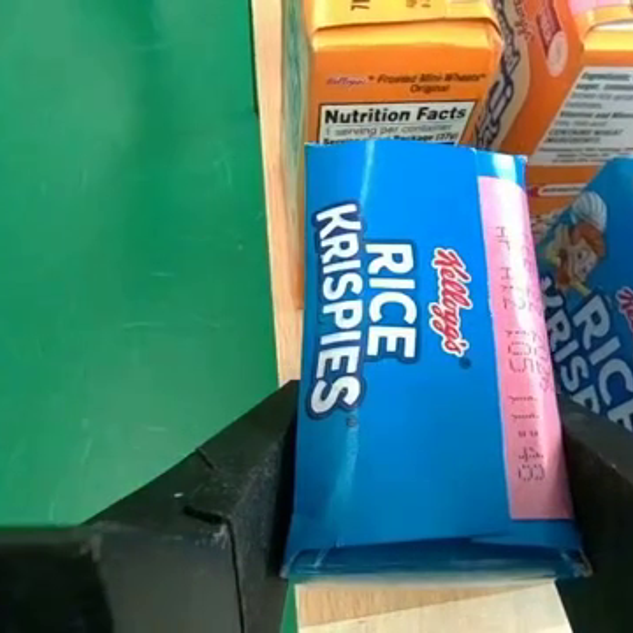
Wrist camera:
the blue box at [435, 493] end-to-end length:
6.8 cm.
the blue box at [435, 493] width, estimated:
3.7 cm.
